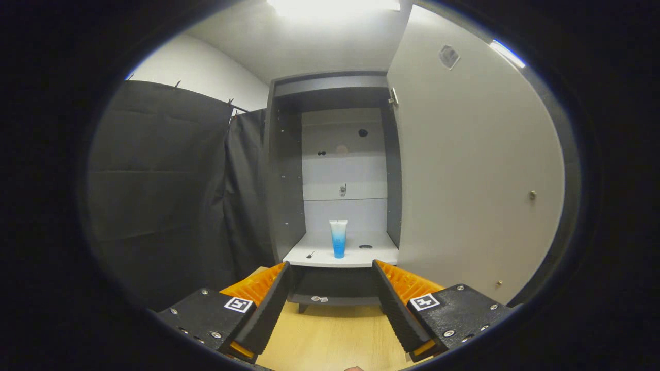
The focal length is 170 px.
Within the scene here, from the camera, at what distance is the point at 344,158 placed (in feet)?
2.147

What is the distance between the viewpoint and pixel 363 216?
653 millimetres

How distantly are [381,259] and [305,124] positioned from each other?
0.651 metres

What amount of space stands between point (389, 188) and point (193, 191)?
40.62 inches

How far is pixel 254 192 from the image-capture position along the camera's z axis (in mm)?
952

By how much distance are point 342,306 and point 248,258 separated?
0.753m

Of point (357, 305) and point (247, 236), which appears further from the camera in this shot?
point (247, 236)

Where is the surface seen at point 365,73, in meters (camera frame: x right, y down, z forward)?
(0.088, -0.386, 0.360)

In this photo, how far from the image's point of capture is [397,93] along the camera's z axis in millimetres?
319

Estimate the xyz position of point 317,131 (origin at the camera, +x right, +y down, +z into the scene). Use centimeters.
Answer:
(-6.9, -29.3, 66.3)

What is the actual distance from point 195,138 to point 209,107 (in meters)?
0.326

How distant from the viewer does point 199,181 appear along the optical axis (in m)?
0.783

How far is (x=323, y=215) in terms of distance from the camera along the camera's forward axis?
668 millimetres

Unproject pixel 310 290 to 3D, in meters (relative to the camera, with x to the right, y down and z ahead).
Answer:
(-0.084, 0.393, 0.489)

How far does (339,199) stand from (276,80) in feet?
1.756

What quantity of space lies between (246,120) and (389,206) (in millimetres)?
1183

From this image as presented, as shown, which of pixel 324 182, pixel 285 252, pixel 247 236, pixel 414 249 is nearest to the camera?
pixel 414 249

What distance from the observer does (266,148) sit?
1.266 ft

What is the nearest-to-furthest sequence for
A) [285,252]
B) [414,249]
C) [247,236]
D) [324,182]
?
1. [414,249]
2. [285,252]
3. [324,182]
4. [247,236]

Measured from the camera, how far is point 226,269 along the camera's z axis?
78.7cm

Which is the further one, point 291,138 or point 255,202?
point 255,202

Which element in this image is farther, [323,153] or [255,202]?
[255,202]

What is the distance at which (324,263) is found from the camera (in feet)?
1.319
